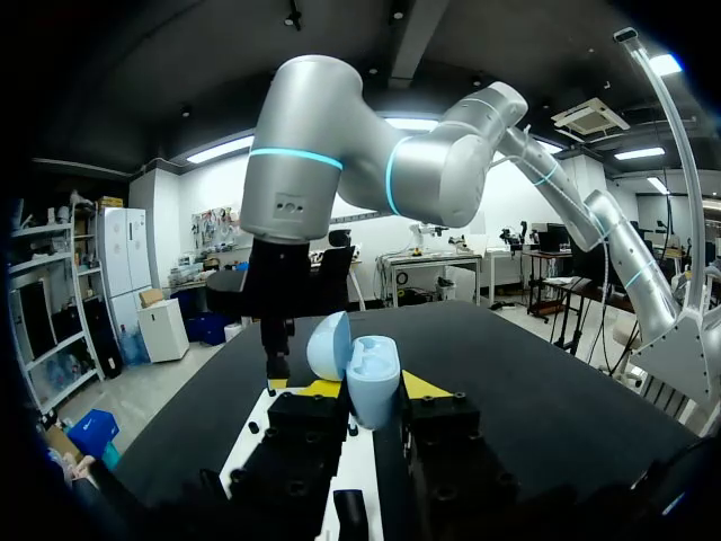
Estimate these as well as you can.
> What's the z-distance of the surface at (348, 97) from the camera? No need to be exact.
6 inches
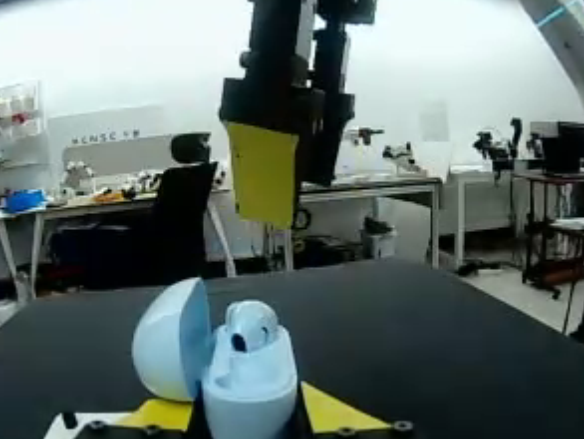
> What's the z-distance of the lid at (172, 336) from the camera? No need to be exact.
4 inches
